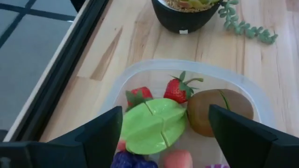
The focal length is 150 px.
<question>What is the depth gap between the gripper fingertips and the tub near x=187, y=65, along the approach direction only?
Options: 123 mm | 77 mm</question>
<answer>77 mm</answer>
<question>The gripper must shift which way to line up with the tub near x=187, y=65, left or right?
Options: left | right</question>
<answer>right</answer>
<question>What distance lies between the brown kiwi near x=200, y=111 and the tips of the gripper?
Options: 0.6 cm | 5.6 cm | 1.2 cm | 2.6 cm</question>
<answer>5.6 cm</answer>
